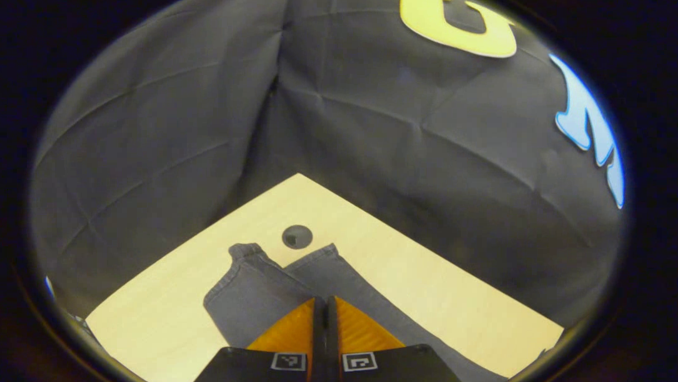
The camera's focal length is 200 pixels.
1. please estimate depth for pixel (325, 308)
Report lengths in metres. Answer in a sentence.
Pixel (325, 308) sits 0.113 m from the camera.
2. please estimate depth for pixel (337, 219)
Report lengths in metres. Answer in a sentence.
Pixel (337, 219) sits 0.409 m from the camera.
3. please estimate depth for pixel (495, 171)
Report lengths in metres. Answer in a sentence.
Pixel (495, 171) sits 0.370 m from the camera.
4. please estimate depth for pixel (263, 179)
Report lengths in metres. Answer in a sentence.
Pixel (263, 179) sits 1.103 m from the camera.
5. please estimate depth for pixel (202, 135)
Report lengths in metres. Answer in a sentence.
Pixel (202, 135) sits 0.692 m from the camera.
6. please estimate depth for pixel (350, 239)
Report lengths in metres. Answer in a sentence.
Pixel (350, 239) sits 0.370 m from the camera.
